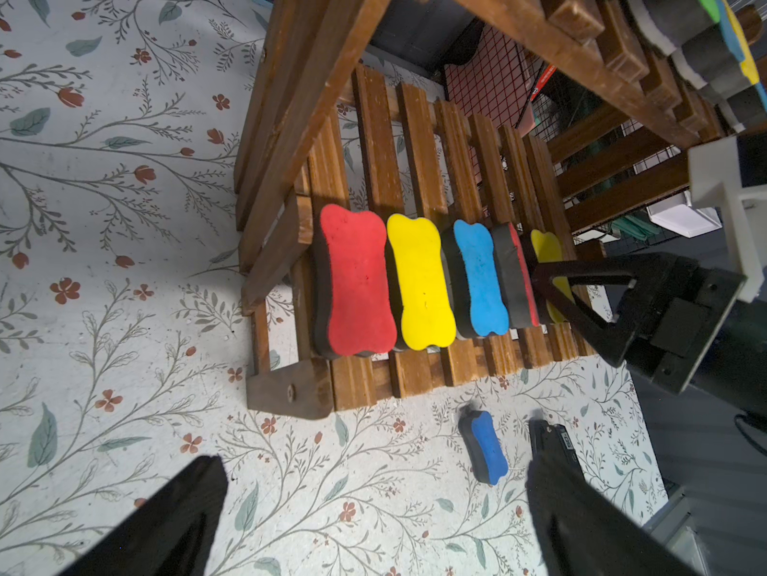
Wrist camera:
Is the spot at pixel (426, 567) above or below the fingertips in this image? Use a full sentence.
The spot at pixel (426, 567) appears below the fingertips in the image.
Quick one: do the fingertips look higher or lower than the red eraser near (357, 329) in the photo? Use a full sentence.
The fingertips are lower in the photo.
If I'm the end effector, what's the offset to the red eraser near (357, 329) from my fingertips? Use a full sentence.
You'd move 0.6 centimeters to the left, 0.5 centimeters up and 6.2 centimeters forward.
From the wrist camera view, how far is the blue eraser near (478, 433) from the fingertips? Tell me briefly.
The gap is 30.2 centimeters.
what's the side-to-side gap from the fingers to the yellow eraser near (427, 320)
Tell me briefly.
Just about 3.0 centimeters to the right.
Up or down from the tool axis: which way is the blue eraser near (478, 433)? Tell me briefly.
Move down.
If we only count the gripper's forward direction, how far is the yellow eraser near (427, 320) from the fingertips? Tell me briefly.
Close to 8.3 centimeters.
